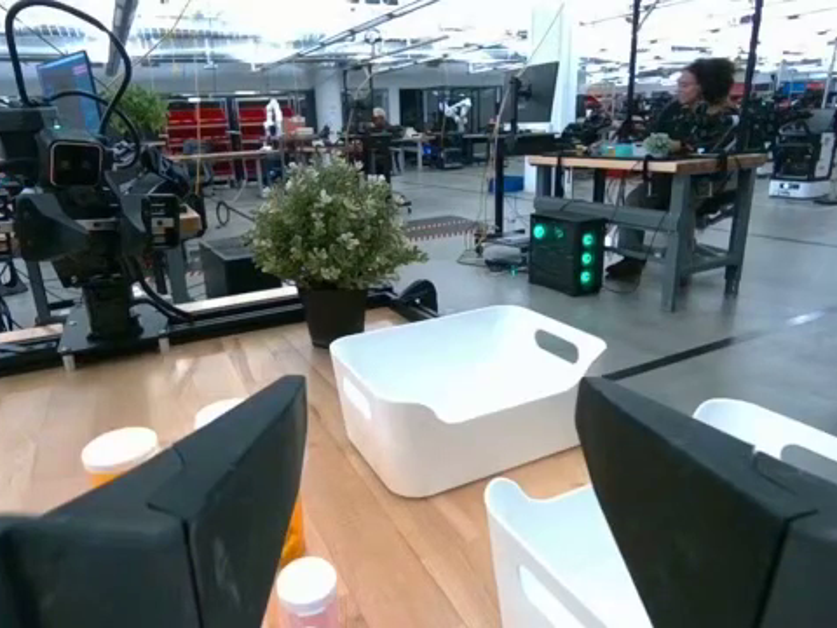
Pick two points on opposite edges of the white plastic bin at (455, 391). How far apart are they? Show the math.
Actual size ~ 18.7 cm
Opposite edges: (345, 425), (581, 375)
Size in the image = sqrt((581 - 345)**2 + (425 - 375)**2) = 241 px
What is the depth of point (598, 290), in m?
3.375
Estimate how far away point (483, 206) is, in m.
4.179
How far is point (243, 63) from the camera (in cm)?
436.5
